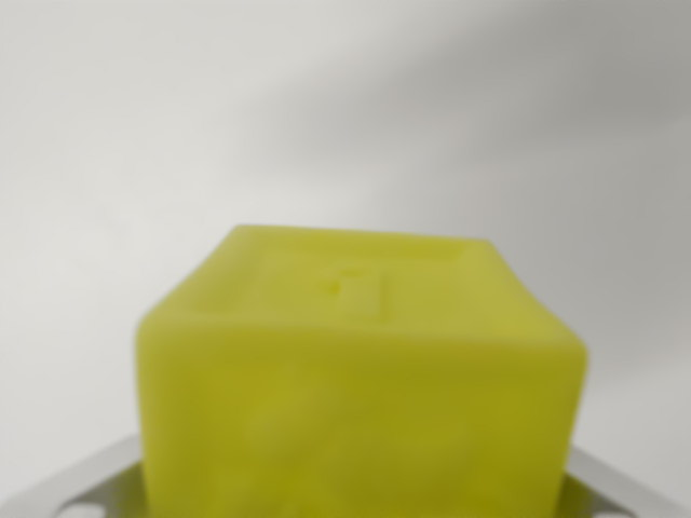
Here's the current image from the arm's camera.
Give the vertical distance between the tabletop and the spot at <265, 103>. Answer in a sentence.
Relative to the tabletop, the height of the spot at <265, 103> is 0.0 centimeters.
